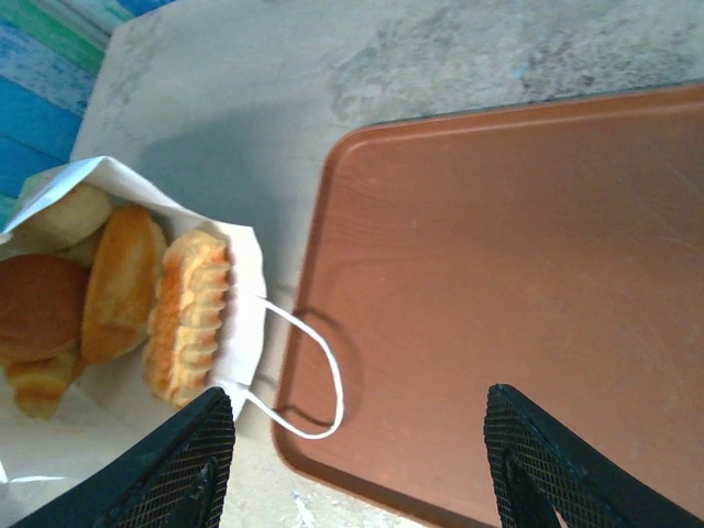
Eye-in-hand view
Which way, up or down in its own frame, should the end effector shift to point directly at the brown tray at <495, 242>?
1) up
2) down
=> 2
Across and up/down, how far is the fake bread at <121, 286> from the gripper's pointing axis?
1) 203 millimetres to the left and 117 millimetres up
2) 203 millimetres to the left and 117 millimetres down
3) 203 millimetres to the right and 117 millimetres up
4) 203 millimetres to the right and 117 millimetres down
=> 2
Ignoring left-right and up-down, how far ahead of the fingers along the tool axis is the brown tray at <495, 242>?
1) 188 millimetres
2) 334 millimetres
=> 1
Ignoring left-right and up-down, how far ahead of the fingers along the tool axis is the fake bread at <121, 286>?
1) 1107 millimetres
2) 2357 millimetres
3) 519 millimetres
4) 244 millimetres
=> 4
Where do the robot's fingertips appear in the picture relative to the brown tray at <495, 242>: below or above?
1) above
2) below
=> 2
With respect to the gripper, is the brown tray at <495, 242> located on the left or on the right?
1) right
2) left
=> 1
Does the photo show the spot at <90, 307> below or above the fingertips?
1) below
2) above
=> 2
